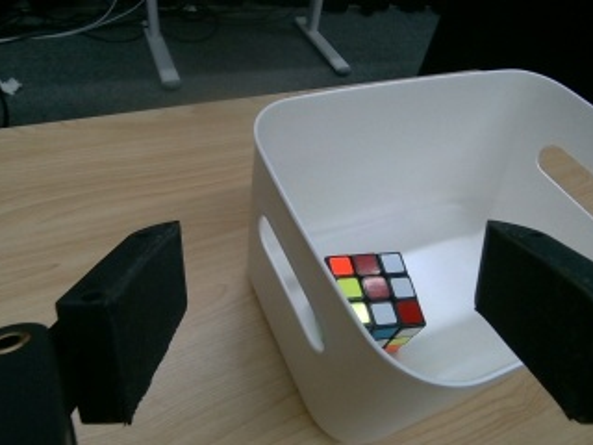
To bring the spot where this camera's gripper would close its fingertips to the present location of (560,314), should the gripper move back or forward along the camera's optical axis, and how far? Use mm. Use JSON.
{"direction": "back", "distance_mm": 41}

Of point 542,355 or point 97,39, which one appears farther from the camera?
point 97,39

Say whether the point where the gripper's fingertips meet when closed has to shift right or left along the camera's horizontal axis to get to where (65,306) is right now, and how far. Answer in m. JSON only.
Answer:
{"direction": "left", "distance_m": 0.045}

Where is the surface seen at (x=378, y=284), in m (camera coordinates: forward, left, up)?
(0.270, -0.055, -0.042)

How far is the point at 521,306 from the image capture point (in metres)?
0.08

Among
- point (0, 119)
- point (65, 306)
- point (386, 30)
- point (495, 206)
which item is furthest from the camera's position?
point (386, 30)

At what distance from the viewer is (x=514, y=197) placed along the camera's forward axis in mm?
364

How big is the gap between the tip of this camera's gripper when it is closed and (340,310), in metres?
0.06

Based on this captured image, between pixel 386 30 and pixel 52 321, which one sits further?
pixel 386 30

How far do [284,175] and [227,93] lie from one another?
4.585 feet

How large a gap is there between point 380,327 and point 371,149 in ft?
0.44

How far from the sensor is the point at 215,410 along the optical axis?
26.2 centimetres

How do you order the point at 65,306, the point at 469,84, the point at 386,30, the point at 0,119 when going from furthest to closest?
the point at 386,30
the point at 0,119
the point at 469,84
the point at 65,306

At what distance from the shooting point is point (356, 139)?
11.55 inches

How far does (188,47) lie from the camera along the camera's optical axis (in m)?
1.74

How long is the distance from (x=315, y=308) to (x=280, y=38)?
77.43 inches

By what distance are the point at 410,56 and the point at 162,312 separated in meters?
2.21

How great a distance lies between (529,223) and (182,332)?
306 millimetres

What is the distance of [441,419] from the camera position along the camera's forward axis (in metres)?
0.28

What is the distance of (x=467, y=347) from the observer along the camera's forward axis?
0.32 m

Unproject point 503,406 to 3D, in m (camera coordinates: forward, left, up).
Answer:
(0.295, -0.152, -0.136)

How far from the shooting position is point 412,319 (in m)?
0.26

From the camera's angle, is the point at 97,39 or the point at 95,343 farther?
the point at 97,39

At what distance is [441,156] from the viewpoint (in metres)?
0.35

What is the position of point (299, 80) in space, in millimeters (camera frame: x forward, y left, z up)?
(1723, -12, 607)

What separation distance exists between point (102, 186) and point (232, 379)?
21.2 cm

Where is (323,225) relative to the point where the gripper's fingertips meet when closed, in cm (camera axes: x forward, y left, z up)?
(24.2, -1.5, 0.5)
